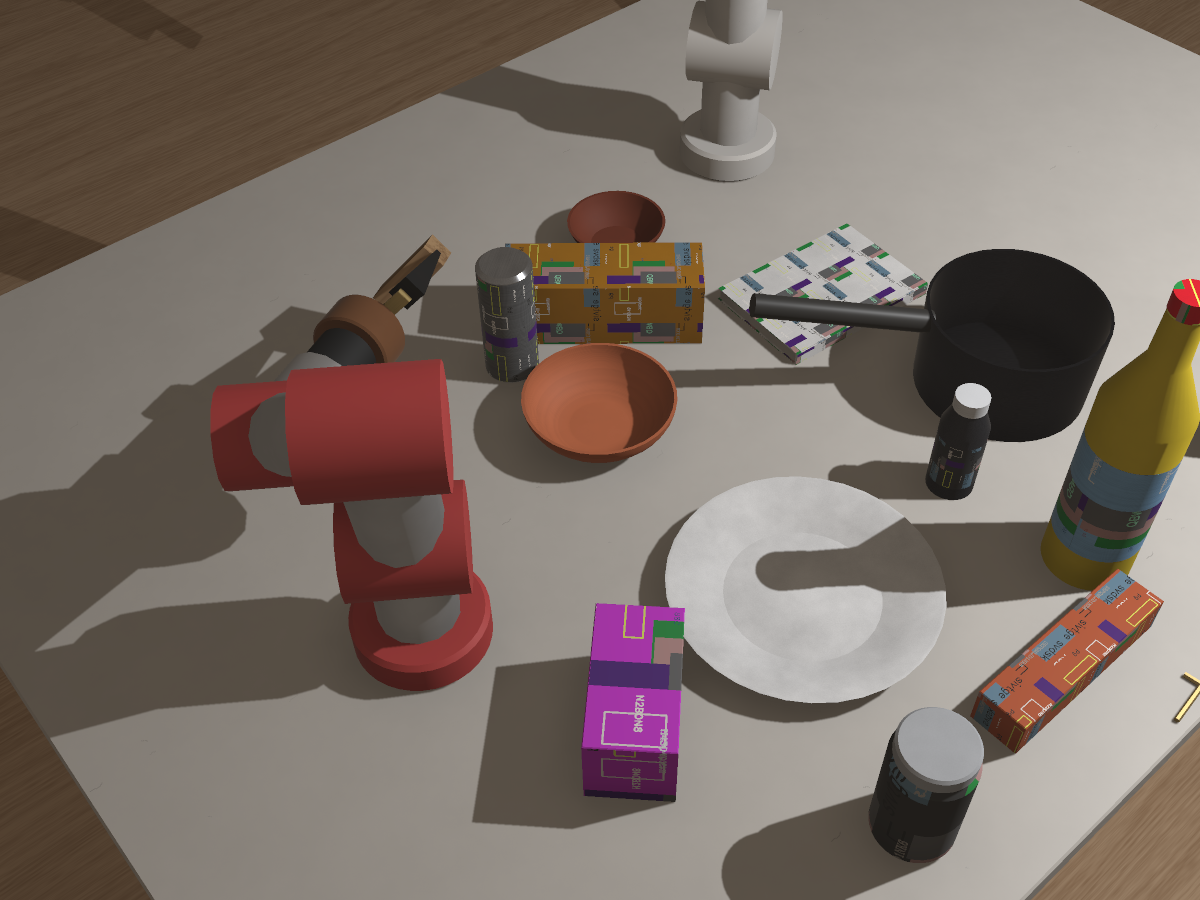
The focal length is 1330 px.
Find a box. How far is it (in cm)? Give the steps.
Location: (1065, 660)
Edge pixels: (1043, 634), (1090, 683)
Apparent span = √((1090 - 1043)² + (683 - 634)²) = 68 px
True span ≈ 5.1 cm
Distance from the camera = focal length · true span / apparent span = 1330 · 5.1 / 68 = 99.7 cm
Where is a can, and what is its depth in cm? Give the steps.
Location: (507, 313)
Edge pixels: (480, 316), (535, 313)
Apparent span = √((535 - 480)² + (316 - 313)²) = 55 px
True span ≈ 5.1 cm
Distance from the camera = focal length · true span / apparent span = 1330 · 5.1 / 55 = 123.3 cm
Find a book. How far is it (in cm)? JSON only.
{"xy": [824, 277], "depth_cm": 138.1}
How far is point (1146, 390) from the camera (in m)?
0.978
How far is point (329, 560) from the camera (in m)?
1.161
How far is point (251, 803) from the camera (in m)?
1.006
